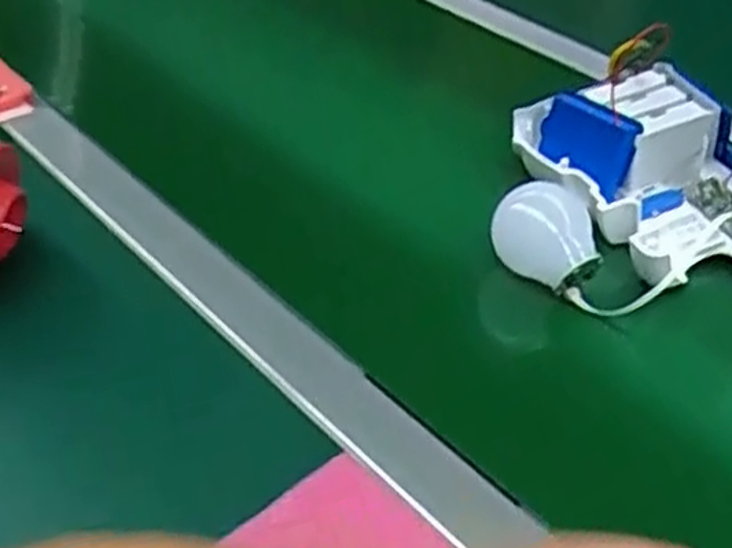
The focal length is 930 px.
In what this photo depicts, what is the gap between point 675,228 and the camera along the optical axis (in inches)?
24.44

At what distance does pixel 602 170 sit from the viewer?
635 mm

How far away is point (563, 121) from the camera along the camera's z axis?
643 mm

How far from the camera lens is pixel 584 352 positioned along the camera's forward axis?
612 mm

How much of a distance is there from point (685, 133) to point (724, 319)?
136mm

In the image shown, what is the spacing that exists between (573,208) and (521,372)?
0.421 feet

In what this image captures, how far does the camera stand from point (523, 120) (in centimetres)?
68.3

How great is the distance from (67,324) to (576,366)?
32.4 centimetres

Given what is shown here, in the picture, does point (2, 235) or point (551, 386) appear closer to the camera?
point (2, 235)

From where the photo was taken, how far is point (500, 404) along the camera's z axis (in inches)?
25.66

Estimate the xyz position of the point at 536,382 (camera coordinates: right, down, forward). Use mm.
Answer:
(114, 72, 636)

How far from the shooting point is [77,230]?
1.909ft

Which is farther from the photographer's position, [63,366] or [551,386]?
[551,386]

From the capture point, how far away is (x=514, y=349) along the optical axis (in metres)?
0.630

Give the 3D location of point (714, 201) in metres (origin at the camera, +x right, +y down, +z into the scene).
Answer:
(0.238, -0.050, 0.647)

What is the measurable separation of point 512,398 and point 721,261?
0.535 ft

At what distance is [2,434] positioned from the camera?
1.798ft

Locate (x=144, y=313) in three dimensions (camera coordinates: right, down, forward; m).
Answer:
(-0.133, 0.024, 0.558)

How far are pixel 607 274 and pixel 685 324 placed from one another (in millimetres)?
59

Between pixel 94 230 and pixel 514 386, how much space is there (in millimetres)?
299
